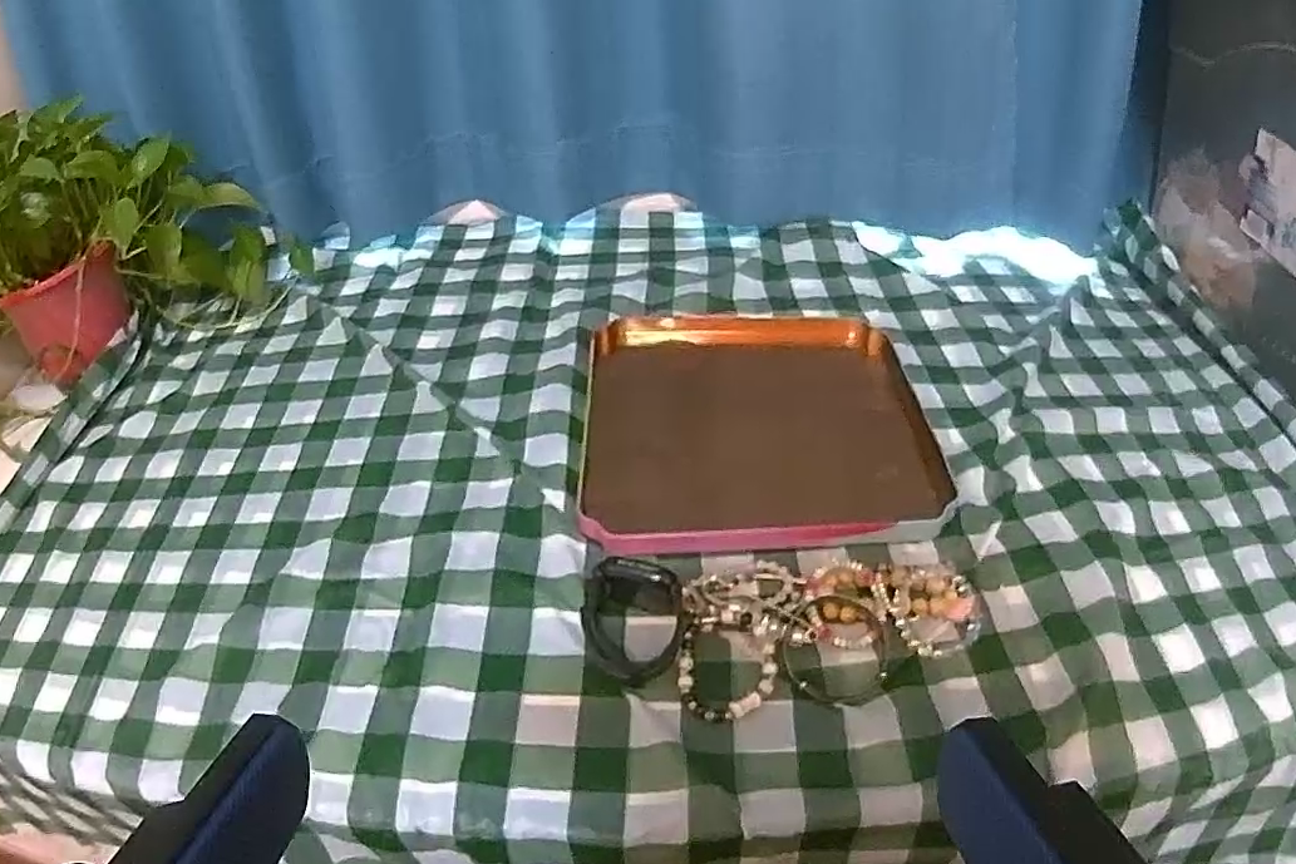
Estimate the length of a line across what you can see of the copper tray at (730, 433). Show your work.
True span ≈ 25.9 cm
Edge pixels: (586, 433), (931, 433)
Apparent span = 931 − 586 = 345 px
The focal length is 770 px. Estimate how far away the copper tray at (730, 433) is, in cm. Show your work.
Distance from the camera = focal length × true span ÷ apparent span = 770 × 25.9 ÷ 345 = 57.8 cm
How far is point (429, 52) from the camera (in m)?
0.692
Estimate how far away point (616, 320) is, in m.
0.648
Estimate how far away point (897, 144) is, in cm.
68.3
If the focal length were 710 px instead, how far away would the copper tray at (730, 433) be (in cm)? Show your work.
Distance from the camera = focal length × true span ÷ apparent span = 710 × 25.9 ÷ 345 = 53.3 cm
